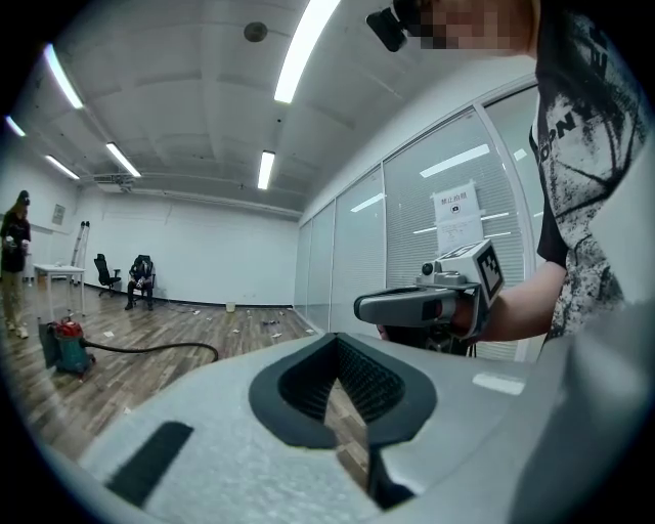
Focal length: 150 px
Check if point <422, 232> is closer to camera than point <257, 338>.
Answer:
yes
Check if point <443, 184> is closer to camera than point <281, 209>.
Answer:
yes
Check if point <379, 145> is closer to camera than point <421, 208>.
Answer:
no
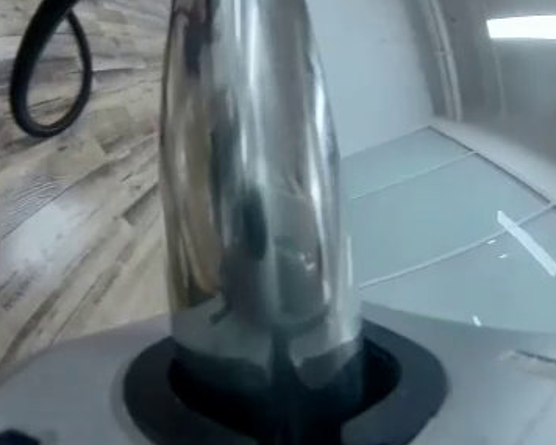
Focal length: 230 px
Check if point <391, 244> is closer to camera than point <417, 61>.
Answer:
yes
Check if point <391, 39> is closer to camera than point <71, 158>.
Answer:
no
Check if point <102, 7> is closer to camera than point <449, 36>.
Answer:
yes
